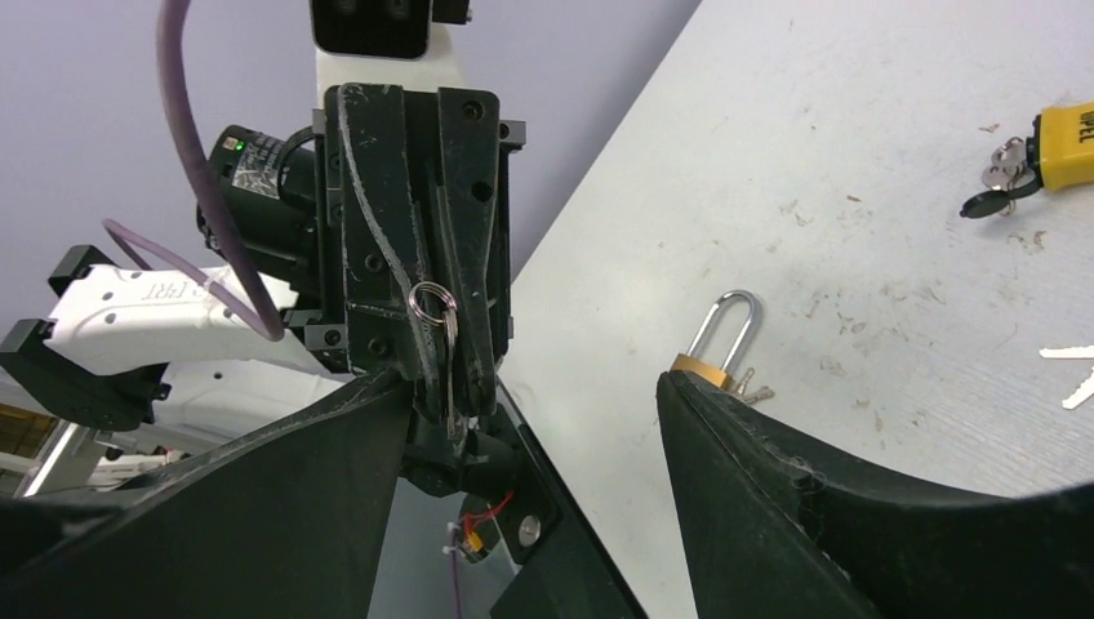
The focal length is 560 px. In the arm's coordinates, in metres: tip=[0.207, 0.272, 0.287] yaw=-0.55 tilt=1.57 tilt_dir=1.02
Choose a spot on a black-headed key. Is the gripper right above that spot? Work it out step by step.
Black-headed key: at (990, 204)
Spot straight below the gripper: (531, 377)
Error right in the image ≈ 0.118 m
Error up in the image ≈ 0.183 m
Image right, in the arm's axes = (cos(yaw), sin(yaw)) = (cos(-0.55), sin(-0.55)) = (0.853, -0.523)
Image up, in the arm's axes = (-sin(yaw), cos(yaw)) = (0.523, 0.853)
Move = error right · image right + error up · image up = 0.118 · (0.853, -0.523) + 0.183 · (0.523, 0.853) = (0.196, 0.094) m
Goal = tip + move = (0.207, 0.272) + (0.196, 0.094) = (0.403, 0.366) m
Length of the move = √(0.196² + 0.094²) = 0.217 m
Lined up (within 0.02 m)? 0.217 ≥ 0.02, so no
